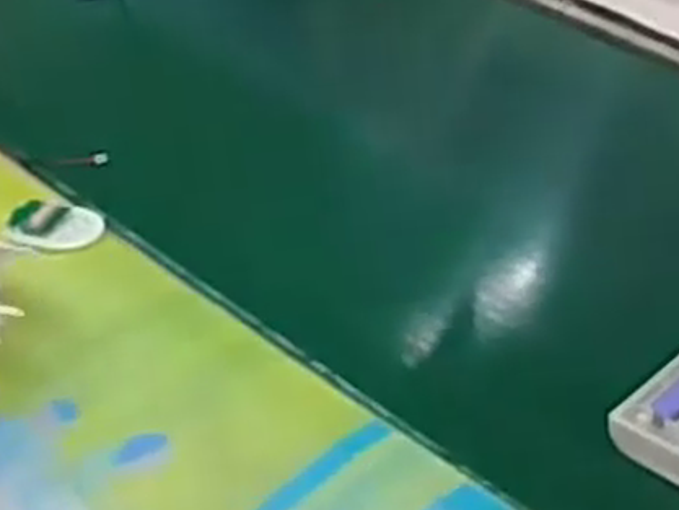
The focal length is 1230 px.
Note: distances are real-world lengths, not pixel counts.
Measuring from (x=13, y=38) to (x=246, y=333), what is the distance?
515mm

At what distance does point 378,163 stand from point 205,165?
17.1cm

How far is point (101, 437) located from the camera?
0.674m

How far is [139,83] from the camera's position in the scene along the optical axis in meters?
1.166

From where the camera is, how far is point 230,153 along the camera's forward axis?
119.3 cm

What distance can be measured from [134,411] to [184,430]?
3.5 cm

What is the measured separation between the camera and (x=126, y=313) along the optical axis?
761 mm

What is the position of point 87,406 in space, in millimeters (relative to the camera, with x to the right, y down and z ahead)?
(-140, 85, 700)

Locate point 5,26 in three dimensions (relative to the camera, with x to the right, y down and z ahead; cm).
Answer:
(-28.6, -19.4, 112.9)

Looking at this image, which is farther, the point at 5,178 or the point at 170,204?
the point at 170,204

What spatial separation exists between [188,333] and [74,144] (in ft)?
1.551

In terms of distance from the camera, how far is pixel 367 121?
1.233 metres

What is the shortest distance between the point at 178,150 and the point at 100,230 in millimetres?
371

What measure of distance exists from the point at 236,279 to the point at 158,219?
0.092 metres

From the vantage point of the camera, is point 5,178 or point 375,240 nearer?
point 5,178

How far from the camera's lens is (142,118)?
117.2 cm

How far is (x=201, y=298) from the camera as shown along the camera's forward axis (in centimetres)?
76.9

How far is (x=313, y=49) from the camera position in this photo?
120.2cm

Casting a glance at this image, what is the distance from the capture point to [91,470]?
654mm

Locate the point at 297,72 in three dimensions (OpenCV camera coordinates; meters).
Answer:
(-0.038, -0.169, 1.194)
